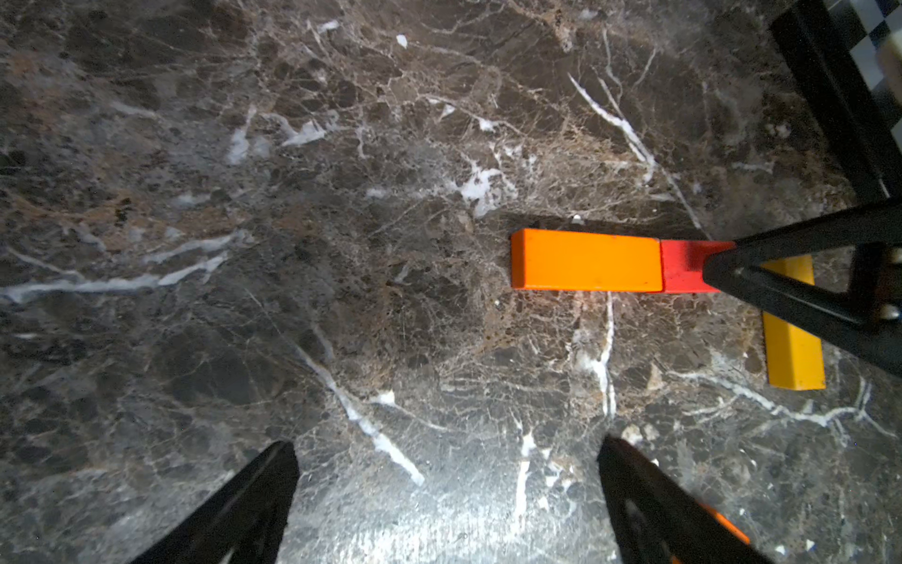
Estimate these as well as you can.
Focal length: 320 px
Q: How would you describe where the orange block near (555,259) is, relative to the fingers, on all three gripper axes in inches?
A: right: 2.3 in, up: 0.8 in, forward: 3.5 in
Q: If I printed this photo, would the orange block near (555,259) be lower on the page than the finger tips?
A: no
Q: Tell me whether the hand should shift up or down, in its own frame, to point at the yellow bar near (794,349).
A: down
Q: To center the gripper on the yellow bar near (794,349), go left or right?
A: right
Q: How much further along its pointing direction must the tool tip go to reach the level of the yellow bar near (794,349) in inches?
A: 3.9 in
